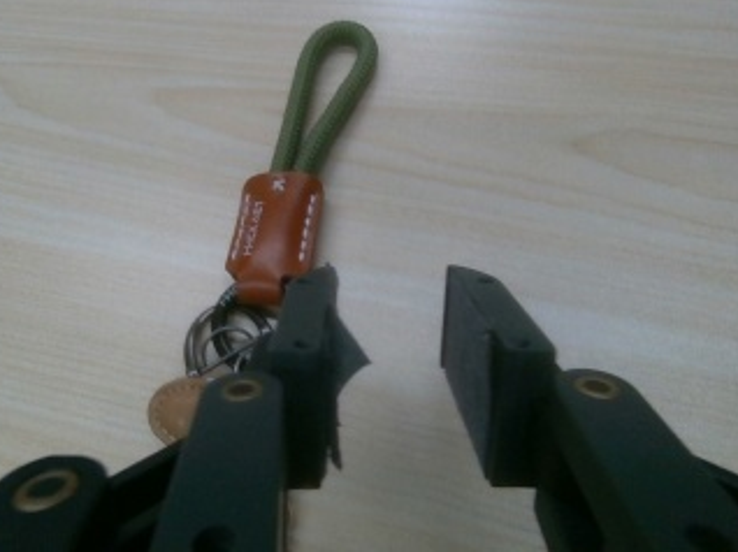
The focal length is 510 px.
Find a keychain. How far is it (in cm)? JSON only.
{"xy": [275, 230], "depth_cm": 14.4}
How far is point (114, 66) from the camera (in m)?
0.191
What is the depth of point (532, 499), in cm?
12.0
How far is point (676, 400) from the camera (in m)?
0.125
